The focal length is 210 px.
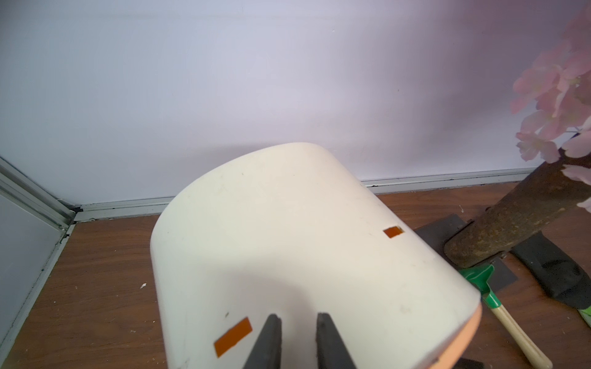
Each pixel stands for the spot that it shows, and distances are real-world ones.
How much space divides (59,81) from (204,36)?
0.19 meters

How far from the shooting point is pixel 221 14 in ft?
0.75

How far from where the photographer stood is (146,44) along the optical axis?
0.794 feet

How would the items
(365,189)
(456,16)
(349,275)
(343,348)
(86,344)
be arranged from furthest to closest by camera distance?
(86,344)
(456,16)
(365,189)
(349,275)
(343,348)

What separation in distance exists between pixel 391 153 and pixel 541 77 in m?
0.25

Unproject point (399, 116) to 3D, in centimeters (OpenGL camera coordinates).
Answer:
(18.3, 13.9, -36.4)

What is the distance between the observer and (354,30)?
0.845 ft

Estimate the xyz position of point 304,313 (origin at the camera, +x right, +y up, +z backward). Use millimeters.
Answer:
(4, -50, -100)

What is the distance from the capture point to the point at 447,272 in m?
0.12

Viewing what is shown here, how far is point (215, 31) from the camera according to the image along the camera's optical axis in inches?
9.49

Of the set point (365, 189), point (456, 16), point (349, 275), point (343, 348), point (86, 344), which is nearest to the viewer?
point (343, 348)

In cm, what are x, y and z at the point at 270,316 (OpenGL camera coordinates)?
(-1.1, -4.7, -9.1)

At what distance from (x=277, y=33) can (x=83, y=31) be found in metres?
0.21

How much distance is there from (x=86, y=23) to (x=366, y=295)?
36.2 cm

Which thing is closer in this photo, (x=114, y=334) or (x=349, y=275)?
(x=349, y=275)

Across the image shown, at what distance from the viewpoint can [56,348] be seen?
0.952 ft

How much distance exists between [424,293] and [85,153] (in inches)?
19.23

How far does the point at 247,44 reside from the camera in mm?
254

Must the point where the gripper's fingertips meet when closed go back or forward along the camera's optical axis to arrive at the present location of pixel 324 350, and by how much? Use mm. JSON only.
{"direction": "back", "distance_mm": 24}

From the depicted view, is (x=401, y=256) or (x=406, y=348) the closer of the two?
(x=406, y=348)

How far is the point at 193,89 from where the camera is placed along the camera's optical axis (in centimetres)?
28.7

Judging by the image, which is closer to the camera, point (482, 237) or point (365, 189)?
point (365, 189)

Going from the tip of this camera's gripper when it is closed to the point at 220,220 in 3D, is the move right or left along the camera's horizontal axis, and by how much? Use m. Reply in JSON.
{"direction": "left", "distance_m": 0.054}

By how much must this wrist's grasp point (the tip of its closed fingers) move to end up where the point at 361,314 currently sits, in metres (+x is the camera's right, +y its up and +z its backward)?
(0.031, 0.000, -0.003)

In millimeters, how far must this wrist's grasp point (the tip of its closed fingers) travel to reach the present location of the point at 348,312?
25

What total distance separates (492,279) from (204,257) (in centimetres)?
48.1

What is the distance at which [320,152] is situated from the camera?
201 mm
